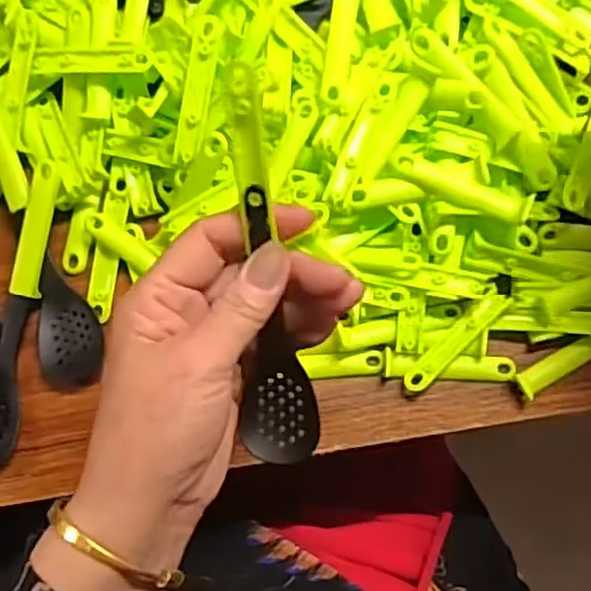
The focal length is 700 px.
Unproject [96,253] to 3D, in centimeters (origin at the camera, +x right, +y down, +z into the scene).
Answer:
(-11.7, -2.1, 41.4)

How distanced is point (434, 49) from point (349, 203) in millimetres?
91

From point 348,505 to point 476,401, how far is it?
14.7 cm

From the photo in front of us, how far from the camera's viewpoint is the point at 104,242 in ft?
1.355

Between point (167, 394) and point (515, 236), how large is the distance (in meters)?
0.229

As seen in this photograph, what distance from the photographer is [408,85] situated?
1.318 ft

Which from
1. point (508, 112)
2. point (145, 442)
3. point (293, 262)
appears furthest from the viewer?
point (508, 112)

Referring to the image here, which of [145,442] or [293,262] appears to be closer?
[145,442]

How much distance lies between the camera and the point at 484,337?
0.402 meters

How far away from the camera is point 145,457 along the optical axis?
0.266m

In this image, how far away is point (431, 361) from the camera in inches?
15.70

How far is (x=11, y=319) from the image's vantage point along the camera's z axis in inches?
15.80

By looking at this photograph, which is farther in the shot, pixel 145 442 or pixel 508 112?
pixel 508 112

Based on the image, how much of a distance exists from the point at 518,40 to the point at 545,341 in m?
0.162

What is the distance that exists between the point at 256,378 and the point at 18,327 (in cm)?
15.9

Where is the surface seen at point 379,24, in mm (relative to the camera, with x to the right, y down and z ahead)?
(46, -145, 420)

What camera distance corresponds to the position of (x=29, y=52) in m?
0.422

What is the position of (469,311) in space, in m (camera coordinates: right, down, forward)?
(0.099, 0.013, 0.408)

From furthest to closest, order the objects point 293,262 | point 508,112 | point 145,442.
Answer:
point 508,112 → point 293,262 → point 145,442

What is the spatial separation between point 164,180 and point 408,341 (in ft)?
0.560

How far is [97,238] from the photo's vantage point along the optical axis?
0.412m

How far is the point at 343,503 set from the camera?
1.636ft
